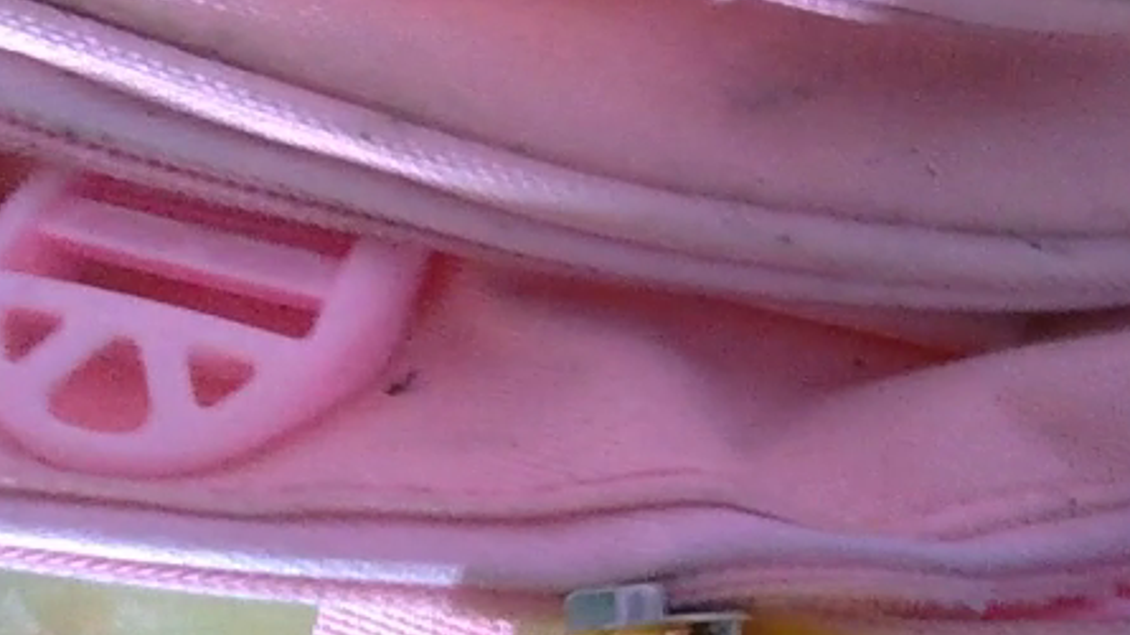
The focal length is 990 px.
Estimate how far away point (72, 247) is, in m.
0.080
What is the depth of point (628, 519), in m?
0.080
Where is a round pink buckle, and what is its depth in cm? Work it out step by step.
Pixel: (163, 331)
Edges: (154, 476), (209, 226)
Size in pixels = √((209 - 154)² + (476 - 226)²) = 256 px
True size ≈ 2.1 cm
Depth = focal length × true size / size in pixels = 990 × 2.1 / 256 = 8.1 cm
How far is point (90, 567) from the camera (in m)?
0.078
